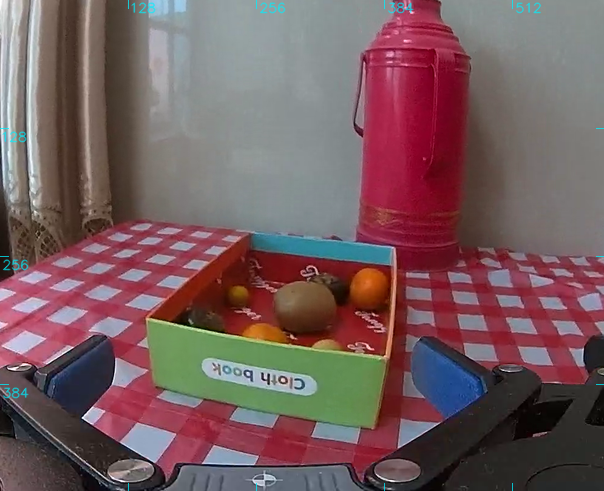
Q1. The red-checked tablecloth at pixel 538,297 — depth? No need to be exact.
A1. 50 centimetres

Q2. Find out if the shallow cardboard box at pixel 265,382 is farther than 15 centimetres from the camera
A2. yep

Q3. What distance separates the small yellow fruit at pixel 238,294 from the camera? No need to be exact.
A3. 45 centimetres

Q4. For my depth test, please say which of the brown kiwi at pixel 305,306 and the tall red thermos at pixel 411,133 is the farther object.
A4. the tall red thermos

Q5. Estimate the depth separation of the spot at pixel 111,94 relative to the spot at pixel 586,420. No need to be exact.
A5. 70 centimetres

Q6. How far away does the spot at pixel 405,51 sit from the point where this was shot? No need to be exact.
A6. 51 centimetres

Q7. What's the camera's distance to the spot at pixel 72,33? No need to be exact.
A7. 66 centimetres

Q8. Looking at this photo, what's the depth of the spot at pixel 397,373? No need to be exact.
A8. 35 centimetres

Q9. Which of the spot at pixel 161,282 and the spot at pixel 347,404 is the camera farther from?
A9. the spot at pixel 161,282

